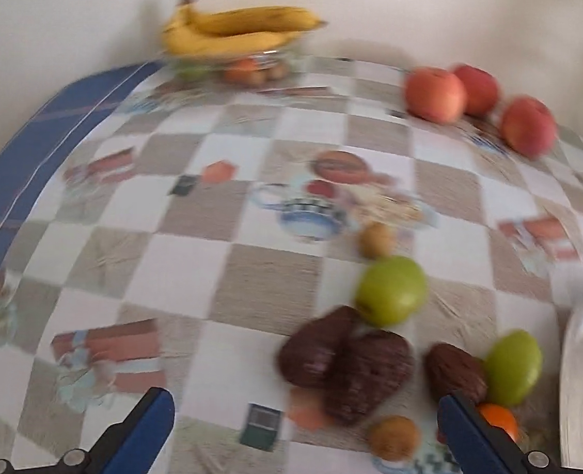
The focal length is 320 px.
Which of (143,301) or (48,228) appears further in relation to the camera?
(48,228)

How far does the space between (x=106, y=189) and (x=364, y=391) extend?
276 mm

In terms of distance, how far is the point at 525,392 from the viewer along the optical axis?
0.422 ft

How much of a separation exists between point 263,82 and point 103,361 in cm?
34.6

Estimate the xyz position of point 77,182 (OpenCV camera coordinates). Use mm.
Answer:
(-221, -68, 274)

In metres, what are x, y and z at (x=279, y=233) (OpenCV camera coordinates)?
(-0.009, -0.003, 0.226)

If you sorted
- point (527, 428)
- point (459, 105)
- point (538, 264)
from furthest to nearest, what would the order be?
1. point (459, 105)
2. point (538, 264)
3. point (527, 428)

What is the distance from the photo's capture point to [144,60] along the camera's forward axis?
18.88 inches

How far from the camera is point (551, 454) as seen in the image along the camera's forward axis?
120 mm

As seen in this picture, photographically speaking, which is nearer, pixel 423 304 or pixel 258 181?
pixel 423 304

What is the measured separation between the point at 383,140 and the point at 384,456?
264 millimetres

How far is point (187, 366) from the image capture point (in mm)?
168

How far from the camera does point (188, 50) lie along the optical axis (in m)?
0.333

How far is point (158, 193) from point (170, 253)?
0.220ft

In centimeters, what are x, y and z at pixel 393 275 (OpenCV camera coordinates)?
(5.6, 2.0, 16.6)

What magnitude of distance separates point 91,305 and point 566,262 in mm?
397

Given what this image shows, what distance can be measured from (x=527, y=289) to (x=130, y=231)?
1.045 feet

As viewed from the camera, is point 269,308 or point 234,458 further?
point 269,308

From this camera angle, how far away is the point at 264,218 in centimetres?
23.4

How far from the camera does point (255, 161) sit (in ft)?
0.892

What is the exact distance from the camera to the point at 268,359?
171 mm

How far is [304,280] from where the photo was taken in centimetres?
20.3

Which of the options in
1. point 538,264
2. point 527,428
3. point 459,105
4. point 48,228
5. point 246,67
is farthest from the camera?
point 246,67
